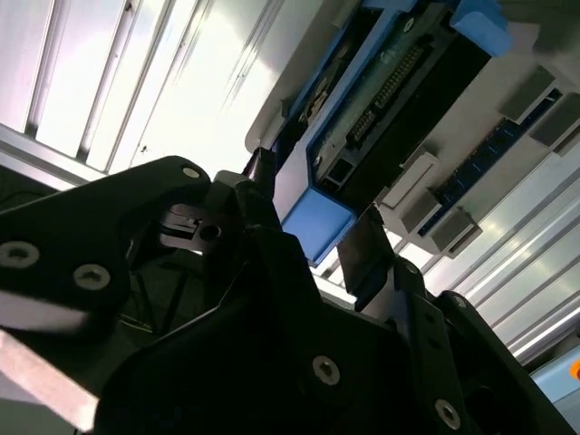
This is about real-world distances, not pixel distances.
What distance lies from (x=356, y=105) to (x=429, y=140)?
0.168 metres

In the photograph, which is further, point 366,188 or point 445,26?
point 366,188

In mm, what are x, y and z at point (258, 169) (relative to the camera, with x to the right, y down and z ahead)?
(-11, -17, 133)

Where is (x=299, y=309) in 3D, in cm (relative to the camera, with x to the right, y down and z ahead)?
(0.2, 1.9, 7.3)

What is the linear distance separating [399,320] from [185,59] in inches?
9.21

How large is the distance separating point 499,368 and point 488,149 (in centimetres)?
21.5

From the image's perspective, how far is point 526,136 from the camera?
0.899ft

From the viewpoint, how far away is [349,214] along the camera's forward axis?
0.131 metres

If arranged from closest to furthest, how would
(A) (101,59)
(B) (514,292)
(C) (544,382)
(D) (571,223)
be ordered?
(A) (101,59) < (D) (571,223) < (B) (514,292) < (C) (544,382)

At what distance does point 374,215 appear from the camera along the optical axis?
0.484 ft

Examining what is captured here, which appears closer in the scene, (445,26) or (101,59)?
(445,26)

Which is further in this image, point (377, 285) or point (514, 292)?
point (514, 292)

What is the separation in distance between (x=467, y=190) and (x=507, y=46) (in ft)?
0.615

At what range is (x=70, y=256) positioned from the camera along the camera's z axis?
0.207 ft

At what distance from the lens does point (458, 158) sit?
0.283m

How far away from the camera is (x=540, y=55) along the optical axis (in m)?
0.125

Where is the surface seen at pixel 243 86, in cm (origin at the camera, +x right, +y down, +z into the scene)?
(-3.3, -9.4, 26.2)

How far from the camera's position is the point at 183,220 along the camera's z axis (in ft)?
0.329

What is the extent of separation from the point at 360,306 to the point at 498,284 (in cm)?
30.6

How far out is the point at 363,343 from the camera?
82mm

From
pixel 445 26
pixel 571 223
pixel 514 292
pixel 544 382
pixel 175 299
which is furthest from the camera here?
pixel 175 299

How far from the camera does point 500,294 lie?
0.368 m

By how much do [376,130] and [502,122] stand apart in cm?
19.9
